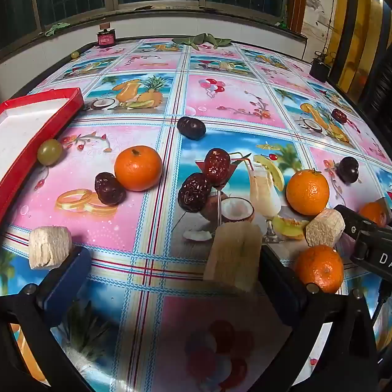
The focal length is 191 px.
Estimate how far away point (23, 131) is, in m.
0.192
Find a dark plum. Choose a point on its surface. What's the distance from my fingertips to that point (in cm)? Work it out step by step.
Where the fingertips would meet: pixel (171, 241), depth: about 13.1 cm
Dark plum: pixel (191, 128), depth: about 16.4 cm
Forward = object depth - fingertip depth = 16.4 - 13.1 = 3.3 cm
Right of the fingertips: about 1.8 cm
Down from the fingertips: about -9.2 cm
Distance = sqrt(forward^2 + right^2 + down^2) = sqrt(3.3^2 + 1.8^2 + (-9.2)^2) = 9.9 cm
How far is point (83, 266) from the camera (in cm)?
9.4
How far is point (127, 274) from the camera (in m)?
0.105
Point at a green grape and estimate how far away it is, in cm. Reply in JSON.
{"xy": [50, 151], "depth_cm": 14.7}
